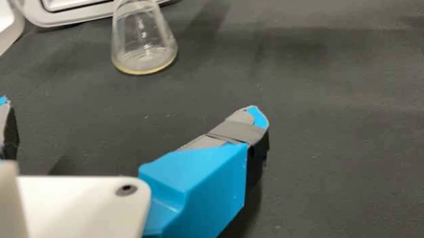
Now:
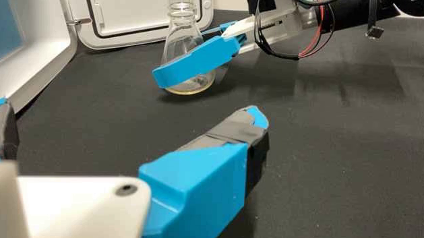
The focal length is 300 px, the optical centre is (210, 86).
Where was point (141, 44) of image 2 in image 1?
[99, 19]
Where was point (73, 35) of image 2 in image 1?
[17, 11]
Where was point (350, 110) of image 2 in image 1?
[327, 83]
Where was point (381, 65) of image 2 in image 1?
[365, 28]
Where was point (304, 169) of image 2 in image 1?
[270, 156]
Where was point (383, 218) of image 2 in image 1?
[360, 213]
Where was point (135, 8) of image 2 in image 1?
out of view
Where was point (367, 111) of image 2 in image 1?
[347, 83]
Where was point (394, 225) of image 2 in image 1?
[372, 222]
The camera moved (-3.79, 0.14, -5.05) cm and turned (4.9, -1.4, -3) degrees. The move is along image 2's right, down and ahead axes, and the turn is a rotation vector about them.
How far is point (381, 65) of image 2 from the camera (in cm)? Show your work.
Match in image 1: (365, 28)
Lens distortion: small
Without the rotation = (365, 28) rotated by (-4.9, 1.4, 3) degrees = (375, 62)
Shift in x = 375 - 381 = -6 px, too small to triangulate
Depth by eye ≈ 47.8 cm
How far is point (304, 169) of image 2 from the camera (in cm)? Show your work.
Match in image 1: (270, 156)
Lens distortion: small
Without the rotation = (270, 156) rotated by (-4.9, 1.4, 3) degrees = (275, 187)
Shift in x = 275 - 304 = -29 px
Pixels from centre = 275 - 210 = 65 px
Depth = (focal length * move right - pixels from centre * move ahead) / shift = (300 * (-3.79) - 65 * (-5.05)) / (-29) = (-1137 - (-328.25)) / (-29) = -808.75 / (-29) = 27.9 cm
